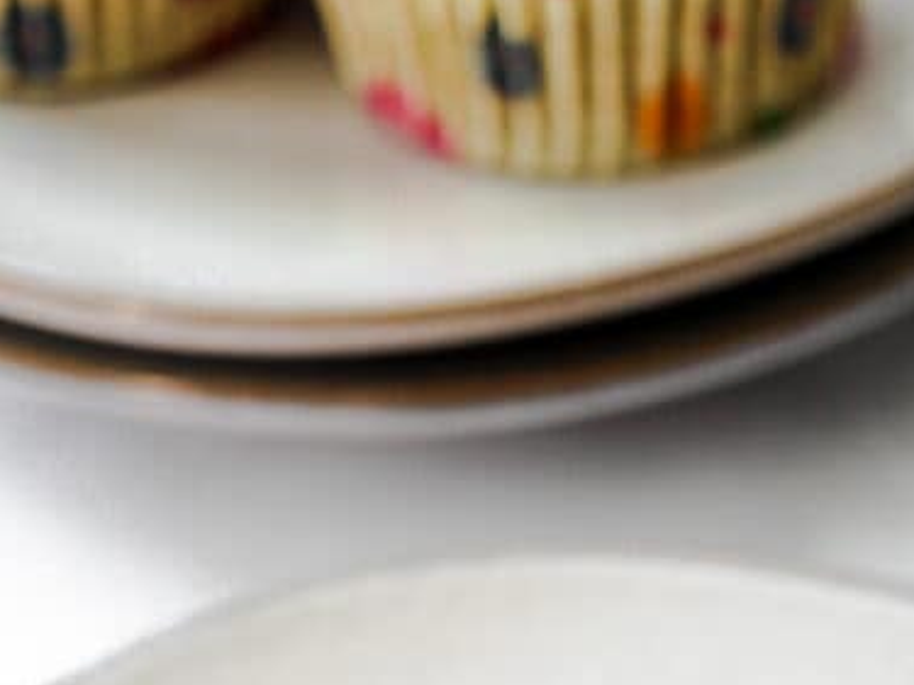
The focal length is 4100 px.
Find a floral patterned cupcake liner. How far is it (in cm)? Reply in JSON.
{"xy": [581, 13], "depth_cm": 44.2}
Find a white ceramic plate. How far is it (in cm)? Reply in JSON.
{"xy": [566, 354], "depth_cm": 41.8}
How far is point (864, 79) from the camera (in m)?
0.450
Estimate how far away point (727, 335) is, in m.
0.416
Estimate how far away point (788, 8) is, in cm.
44.2
